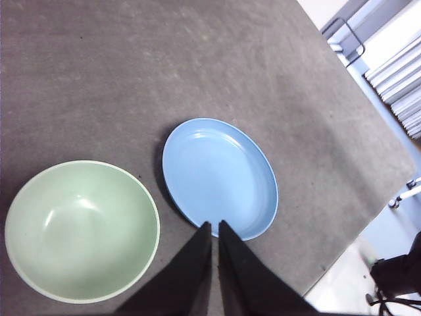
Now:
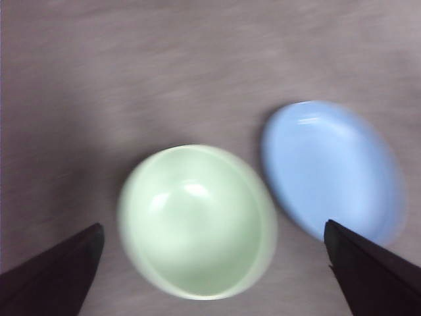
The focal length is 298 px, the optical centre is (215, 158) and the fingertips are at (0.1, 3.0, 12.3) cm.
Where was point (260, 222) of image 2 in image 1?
[153, 227]
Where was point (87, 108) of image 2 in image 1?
out of view
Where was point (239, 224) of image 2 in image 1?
[133, 233]
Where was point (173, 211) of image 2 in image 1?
[63, 227]
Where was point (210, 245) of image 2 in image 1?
[103, 255]
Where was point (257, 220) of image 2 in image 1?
[151, 226]
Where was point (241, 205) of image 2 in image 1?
[135, 214]
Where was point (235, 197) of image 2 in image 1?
[128, 208]
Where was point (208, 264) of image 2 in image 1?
[101, 273]
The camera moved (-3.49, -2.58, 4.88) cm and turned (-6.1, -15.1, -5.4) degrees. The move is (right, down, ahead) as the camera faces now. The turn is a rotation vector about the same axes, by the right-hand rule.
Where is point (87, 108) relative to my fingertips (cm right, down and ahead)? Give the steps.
Same point in image 1: out of view, so can't triangulate
Estimated depth ≈ 32.2 cm
Right of the camera ≈ -13.7 cm
Down from the camera ≈ -5.3 cm
From the fingertips = (right, down, depth) - fingertips = (-13.7, -5.3, 32.2) - (0.1, 3.0, 12.3) = (-13.8, -8.3, 19.9) cm
If I closed now, would that point be between the fingertips? no
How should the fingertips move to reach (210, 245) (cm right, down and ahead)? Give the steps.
Same point in image 1: (103, 255)
Lens distortion: small
With the camera's turn undone = (103, 255) rotated by (6.1, 15.1, 5.4) degrees = (182, 210)
Parallax in y = 210 - 245 = -35 px
Pixels from centre = 210 - 158 = 52 px
Depth = (focal length · move down - pixels from centre · move ahead) / parallax = (298 · (-2.58) - 52 · 4.88) / (-35) = (-768.84 - 253.76) / (-35) = -1022.6 / (-35) = 29.2 cm
Right of the camera = (x - centre x) · depth / focal length = (210 - 215) · 29.2 / 298 = -0.5 cm
Down from the camera = (y - centre y) · depth / focal length = (245 - 158) · 29.2 / 298 = 8.5 cm
From the fingertips = (right, down, depth) - fingertips = (-0.5, 8.5, 29.2) - (0.1, 3.0, 12.3) = (-0.6, 5.5, 16.9) cm
If I closed now, would that point be between the fingertips? no
